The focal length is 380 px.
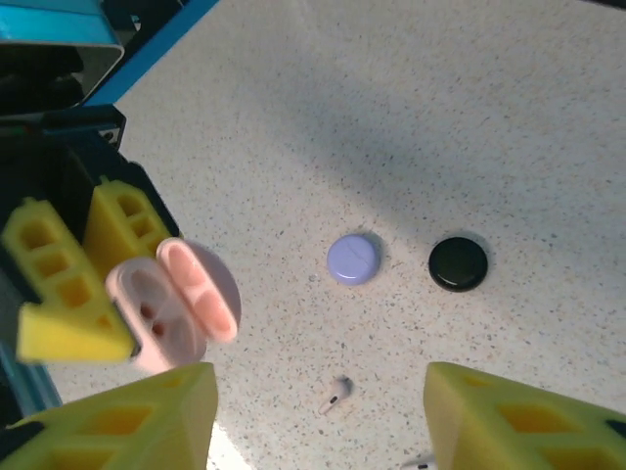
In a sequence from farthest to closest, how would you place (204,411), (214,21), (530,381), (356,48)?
(214,21) → (356,48) → (530,381) → (204,411)

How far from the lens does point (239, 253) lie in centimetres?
41.9

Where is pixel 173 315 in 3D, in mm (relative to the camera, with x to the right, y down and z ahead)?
(-55, 30, 149)

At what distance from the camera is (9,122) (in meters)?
0.155

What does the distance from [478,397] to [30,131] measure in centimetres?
18.7

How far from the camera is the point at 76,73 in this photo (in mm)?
124

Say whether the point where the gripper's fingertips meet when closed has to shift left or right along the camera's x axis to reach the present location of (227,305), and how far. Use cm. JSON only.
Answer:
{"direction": "left", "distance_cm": 3.5}

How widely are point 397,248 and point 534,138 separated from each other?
17.1 cm

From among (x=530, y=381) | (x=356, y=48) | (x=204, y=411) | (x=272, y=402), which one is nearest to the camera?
(x=204, y=411)

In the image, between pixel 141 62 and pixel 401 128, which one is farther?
pixel 141 62

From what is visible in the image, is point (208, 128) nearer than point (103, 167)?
No

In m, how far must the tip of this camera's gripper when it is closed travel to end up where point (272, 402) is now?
0.281

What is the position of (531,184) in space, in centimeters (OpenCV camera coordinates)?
(20.1, -5.0, 35.2)

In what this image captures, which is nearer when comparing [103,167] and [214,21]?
[103,167]

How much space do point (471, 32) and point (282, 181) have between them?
28.0 centimetres

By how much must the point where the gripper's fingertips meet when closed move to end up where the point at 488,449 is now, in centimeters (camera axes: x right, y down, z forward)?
(2.7, -0.1, -3.2)

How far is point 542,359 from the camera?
0.973 feet

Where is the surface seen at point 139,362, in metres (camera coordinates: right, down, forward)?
(-0.067, 0.047, 0.145)

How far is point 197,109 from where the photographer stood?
533mm

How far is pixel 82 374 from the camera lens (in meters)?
0.420

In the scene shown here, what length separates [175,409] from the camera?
0.069 metres

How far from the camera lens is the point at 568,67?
0.387 meters

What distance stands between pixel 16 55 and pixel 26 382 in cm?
46.3

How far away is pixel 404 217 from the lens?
0.377 m

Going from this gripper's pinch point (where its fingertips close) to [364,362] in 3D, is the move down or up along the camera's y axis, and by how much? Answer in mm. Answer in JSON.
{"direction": "down", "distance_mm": 74}

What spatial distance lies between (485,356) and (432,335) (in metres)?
0.044

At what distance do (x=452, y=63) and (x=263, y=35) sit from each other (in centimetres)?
27.7
